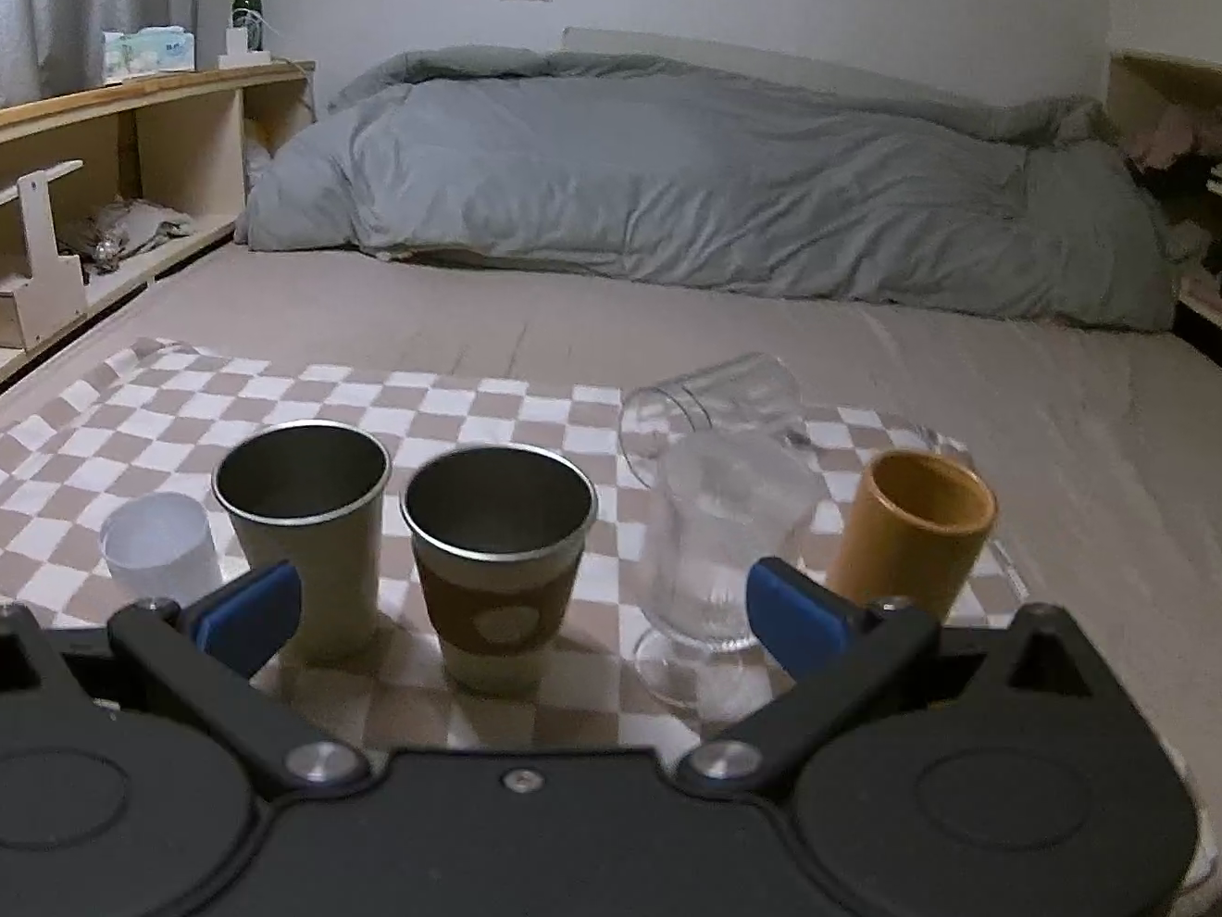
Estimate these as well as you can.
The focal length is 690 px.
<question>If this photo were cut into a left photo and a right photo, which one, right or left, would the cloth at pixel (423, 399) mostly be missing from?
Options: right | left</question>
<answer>right</answer>
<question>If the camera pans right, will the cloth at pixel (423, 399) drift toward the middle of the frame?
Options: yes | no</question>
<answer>no</answer>
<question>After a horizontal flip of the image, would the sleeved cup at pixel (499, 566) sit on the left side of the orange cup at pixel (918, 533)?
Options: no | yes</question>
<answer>no</answer>
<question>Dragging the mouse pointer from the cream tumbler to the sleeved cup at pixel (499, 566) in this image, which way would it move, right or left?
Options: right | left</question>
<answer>right</answer>
